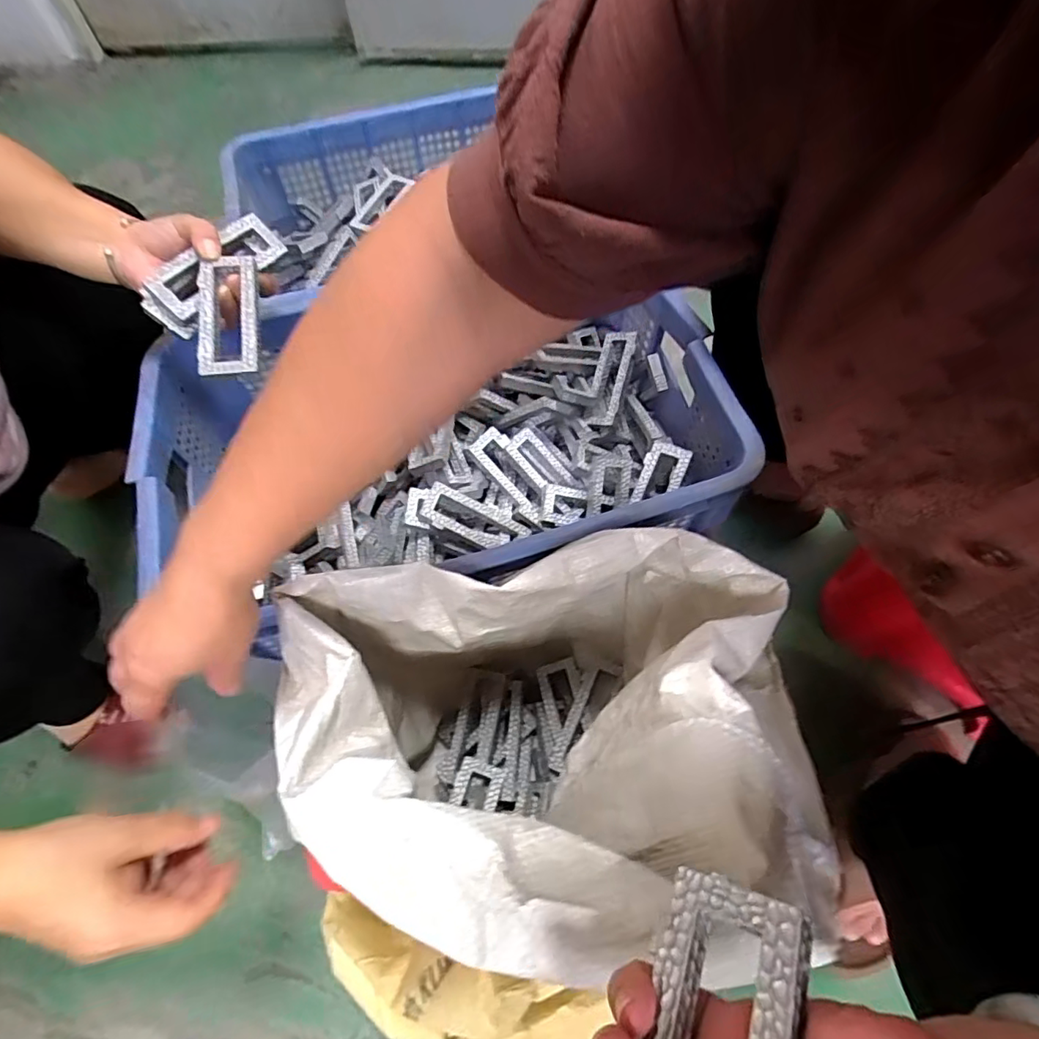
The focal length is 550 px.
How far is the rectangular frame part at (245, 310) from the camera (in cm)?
43.5
